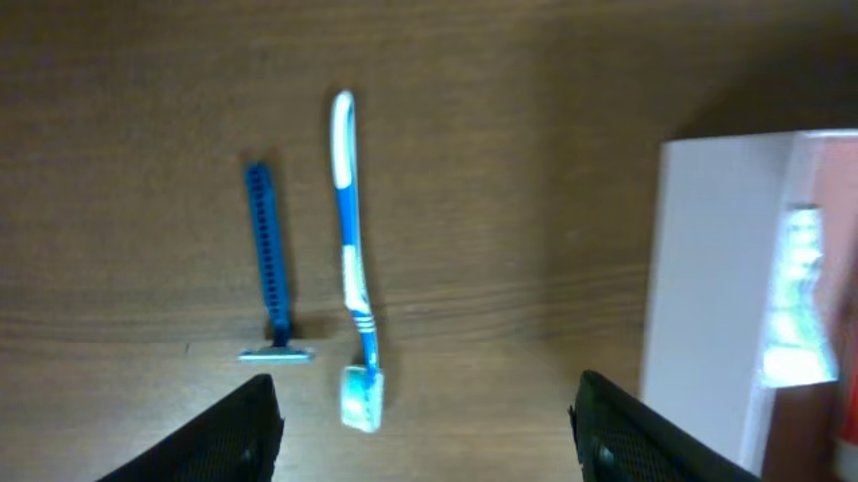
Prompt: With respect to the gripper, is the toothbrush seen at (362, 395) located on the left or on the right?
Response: Left

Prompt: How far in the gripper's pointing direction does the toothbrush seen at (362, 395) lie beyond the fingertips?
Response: Approx. 11.5cm

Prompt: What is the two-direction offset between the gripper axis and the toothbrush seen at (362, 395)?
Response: Left: 3.8cm / down: 11.7cm

